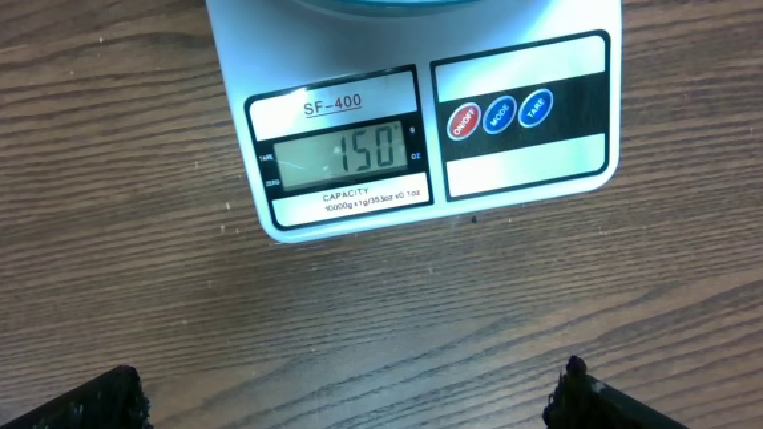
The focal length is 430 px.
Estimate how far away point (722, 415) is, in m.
0.218
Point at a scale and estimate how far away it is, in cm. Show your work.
Location: (422, 113)
Endpoints: (234, 121), (618, 121)
Apparent size = 618 - 234 = 384 px
True size ≈ 15.4 cm
Depth = focal length × true size / apparent size = 430 × 15.4 / 384 = 17.2 cm
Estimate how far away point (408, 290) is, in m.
0.206
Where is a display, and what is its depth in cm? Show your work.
Location: (344, 154)
Endpoints: (280, 167), (404, 144)
Apparent size = √((404 - 280)² + (167 - 144)²) = 126 px
True size ≈ 5.1 cm
Depth = focal length × true size / apparent size = 430 × 5.1 / 126 = 17.4 cm
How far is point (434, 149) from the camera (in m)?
0.175
